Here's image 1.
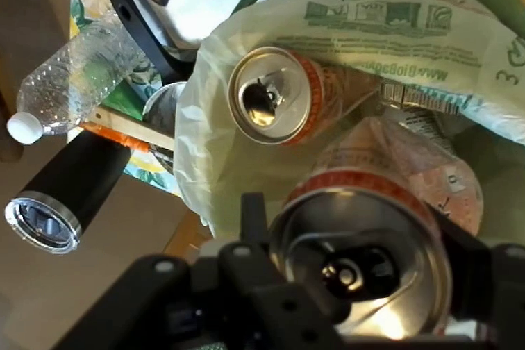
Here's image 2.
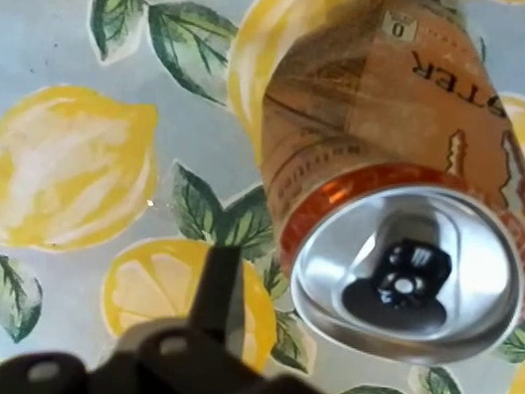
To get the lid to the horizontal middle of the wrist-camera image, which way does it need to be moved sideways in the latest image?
Left
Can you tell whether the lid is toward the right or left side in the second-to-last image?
Left
